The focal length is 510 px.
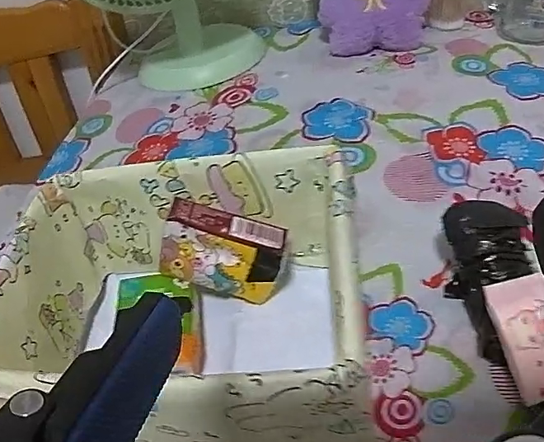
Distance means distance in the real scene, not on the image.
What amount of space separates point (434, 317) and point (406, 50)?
397mm

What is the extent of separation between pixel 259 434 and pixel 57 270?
6.76 inches

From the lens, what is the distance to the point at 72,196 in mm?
324

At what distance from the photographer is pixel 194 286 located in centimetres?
33.0

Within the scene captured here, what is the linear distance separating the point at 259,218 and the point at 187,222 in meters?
0.049

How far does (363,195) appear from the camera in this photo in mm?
401

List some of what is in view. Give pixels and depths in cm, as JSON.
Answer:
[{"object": "pale yellow fabric box", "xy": [246, 422], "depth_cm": 20.4}, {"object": "yellow carton", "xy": [223, 268], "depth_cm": 30.8}]

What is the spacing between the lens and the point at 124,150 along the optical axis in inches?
20.53

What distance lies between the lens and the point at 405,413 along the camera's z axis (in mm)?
261

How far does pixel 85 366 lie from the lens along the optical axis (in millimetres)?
93

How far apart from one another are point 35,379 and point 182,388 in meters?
0.069

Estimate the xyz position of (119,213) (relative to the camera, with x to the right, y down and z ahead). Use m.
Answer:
(-0.102, -0.003, 0.328)

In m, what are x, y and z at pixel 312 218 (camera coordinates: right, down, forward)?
(0.025, -0.002, 0.317)

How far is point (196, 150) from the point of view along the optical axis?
19.46 inches

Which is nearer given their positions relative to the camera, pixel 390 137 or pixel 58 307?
pixel 58 307

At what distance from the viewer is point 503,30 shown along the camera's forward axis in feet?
1.872

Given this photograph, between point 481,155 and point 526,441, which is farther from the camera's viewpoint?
point 481,155

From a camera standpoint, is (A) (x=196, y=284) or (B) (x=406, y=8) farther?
(B) (x=406, y=8)
